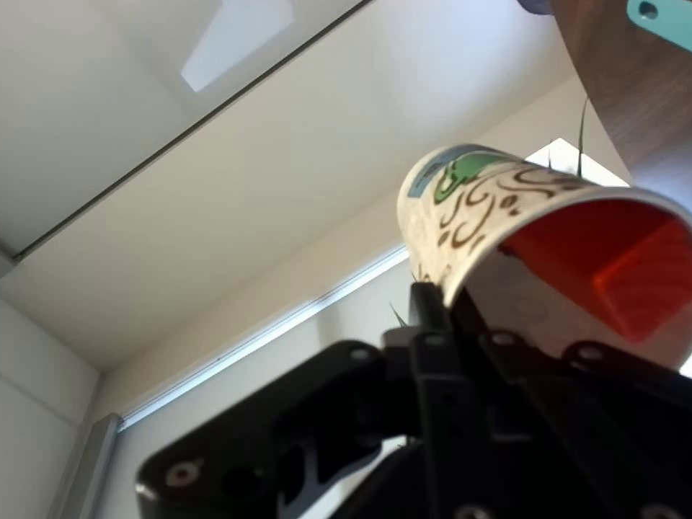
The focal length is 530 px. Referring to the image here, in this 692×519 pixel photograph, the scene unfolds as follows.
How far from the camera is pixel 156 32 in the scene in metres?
1.779

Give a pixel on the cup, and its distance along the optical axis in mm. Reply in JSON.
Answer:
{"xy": [481, 205], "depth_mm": 163}

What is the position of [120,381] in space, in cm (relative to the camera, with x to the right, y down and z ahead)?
(-96.8, 52.6, 226.1)

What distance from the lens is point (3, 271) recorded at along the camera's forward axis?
208.8 cm

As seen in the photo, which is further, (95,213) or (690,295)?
(95,213)

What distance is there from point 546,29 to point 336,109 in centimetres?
81.4

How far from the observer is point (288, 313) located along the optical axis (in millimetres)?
1954

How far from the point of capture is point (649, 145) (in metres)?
0.575

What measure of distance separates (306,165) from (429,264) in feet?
6.451

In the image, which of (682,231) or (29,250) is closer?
(682,231)

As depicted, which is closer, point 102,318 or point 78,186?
point 78,186

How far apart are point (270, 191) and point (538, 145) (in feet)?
3.333

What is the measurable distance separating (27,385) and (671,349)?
7.543 ft

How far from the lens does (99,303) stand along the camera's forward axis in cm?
224.9

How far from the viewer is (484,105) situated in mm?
2070

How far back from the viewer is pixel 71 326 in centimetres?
227.8

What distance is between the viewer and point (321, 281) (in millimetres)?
2001

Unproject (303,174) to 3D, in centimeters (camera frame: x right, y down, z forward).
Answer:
(-16.9, -33.8, 211.0)
